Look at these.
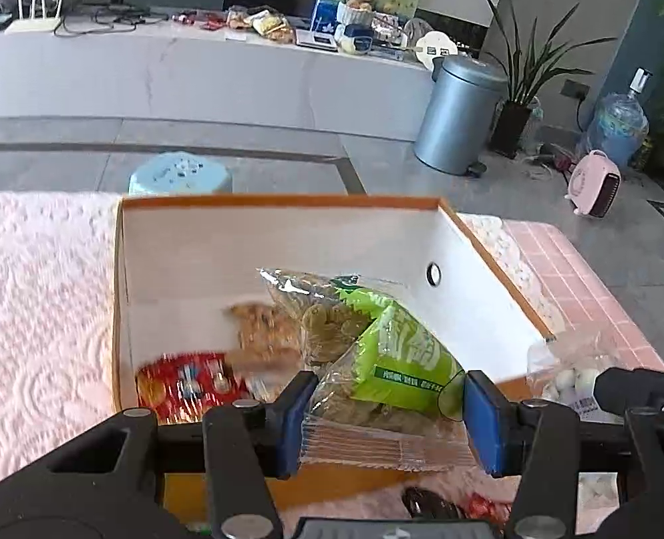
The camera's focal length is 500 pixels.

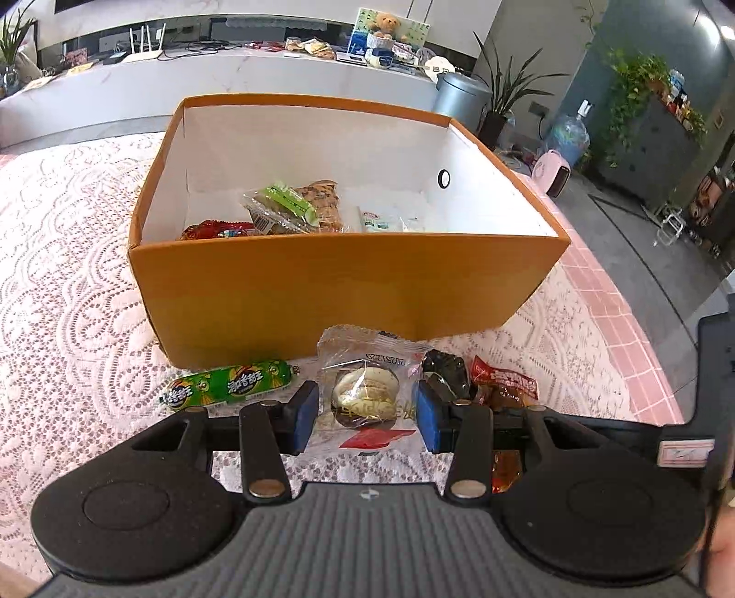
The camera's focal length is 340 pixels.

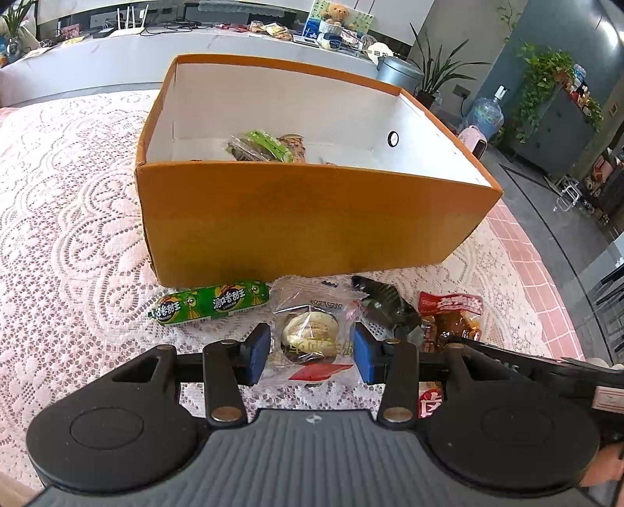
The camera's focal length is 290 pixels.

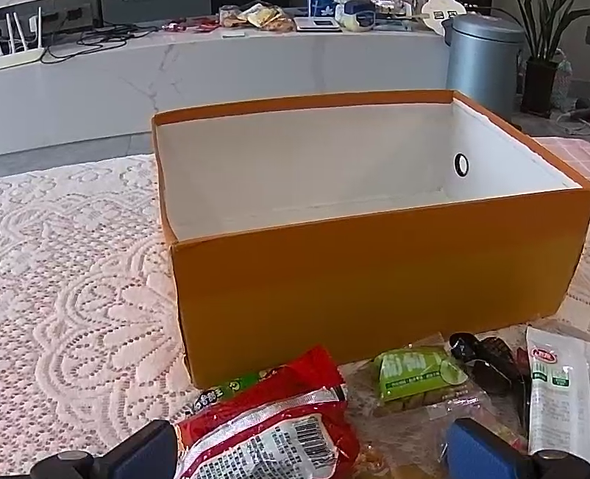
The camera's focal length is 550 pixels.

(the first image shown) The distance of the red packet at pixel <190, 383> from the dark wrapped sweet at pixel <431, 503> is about 191 mm.
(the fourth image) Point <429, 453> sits 280 mm from the camera.
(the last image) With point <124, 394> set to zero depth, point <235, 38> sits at 1313 mm.
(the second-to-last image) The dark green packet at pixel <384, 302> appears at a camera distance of 227 mm.
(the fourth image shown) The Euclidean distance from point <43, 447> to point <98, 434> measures 38 mm.
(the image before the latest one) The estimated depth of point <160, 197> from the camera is 131 mm.
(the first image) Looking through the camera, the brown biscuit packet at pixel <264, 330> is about 405 mm away.
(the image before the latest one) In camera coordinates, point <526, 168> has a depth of 2201 mm.
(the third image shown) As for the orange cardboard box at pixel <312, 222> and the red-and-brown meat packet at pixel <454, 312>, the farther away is the red-and-brown meat packet.
